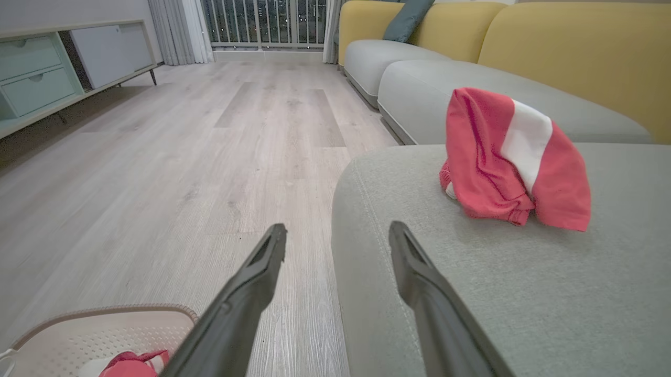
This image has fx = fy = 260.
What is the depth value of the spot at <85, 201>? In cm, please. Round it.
95 cm

